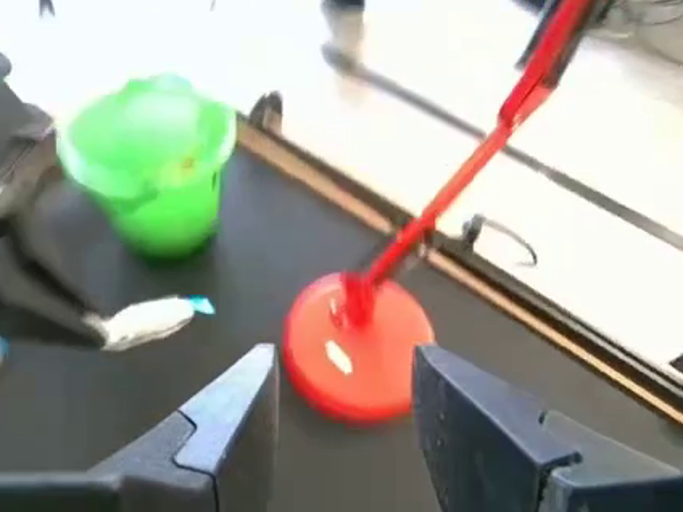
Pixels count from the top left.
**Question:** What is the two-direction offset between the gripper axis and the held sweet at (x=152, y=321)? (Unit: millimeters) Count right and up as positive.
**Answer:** [-90, -61]

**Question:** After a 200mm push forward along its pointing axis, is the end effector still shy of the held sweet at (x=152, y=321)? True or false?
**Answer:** false

